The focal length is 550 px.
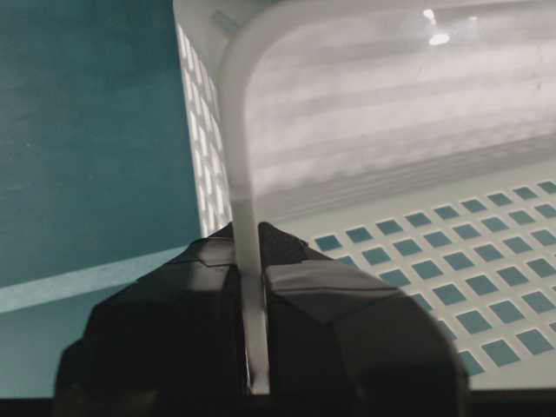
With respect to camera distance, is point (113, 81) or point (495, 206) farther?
point (495, 206)

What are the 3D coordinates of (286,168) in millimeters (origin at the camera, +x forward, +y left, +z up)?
(253, -9, 19)

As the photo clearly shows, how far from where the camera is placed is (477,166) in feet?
0.94

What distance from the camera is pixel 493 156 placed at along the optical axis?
290 mm

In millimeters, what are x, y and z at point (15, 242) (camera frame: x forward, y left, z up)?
(231, 104, -13)

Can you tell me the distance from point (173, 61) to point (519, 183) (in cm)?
17.9

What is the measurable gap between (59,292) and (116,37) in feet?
0.38

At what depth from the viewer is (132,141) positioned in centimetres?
23.1

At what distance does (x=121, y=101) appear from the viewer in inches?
8.72

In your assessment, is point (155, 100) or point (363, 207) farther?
point (363, 207)

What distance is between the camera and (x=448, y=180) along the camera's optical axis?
0.28 meters

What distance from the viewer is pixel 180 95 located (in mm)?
230

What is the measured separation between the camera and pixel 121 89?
8.64 inches

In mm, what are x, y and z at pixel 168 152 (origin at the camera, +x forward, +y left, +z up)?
(239, 42, 25)

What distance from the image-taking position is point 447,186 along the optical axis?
0.28 meters

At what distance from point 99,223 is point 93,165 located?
0.03m

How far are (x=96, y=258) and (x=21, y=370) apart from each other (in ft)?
0.23

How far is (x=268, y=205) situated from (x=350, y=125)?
5.2cm

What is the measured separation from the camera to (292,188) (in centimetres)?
26.2

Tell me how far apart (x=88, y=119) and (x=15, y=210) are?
4.8cm

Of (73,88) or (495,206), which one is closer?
(73,88)
